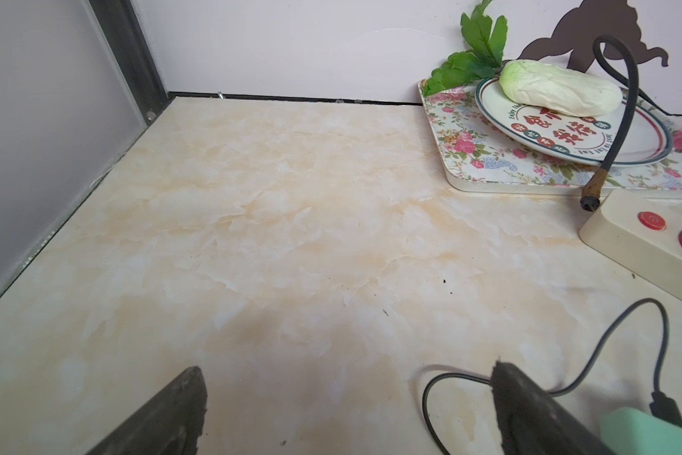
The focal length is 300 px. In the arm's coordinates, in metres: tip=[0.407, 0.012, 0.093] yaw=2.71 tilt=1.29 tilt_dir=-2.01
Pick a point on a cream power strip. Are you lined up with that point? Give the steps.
Cream power strip: pixel (674, 261)
Where the gripper would land if lowered vertically: (340, 449)
Offset right in the picture ≈ 0.230 m
Offset up in the picture ≈ 0.094 m
Picture right, in the arm's axes = (cos(yaw), sin(yaw)) = (cos(2.71), sin(2.71)) = (-0.908, 0.418)
Picture up, in the arm's axes = (-sin(yaw), cos(yaw)) = (-0.418, -0.908)
Move = offset right · picture right + offset up · picture up = 0.230 · (-0.908, 0.418) + 0.094 · (-0.418, -0.908) = (-0.248, 0.011) m
Target = tip + move = (0.407, 0.012) + (-0.248, 0.011) = (0.159, 0.023) m
Distance to move = √((-0.248)² + 0.011²) = 0.248 m
Lined up (within 0.02 m)? 0.248 ≥ 0.02, so no
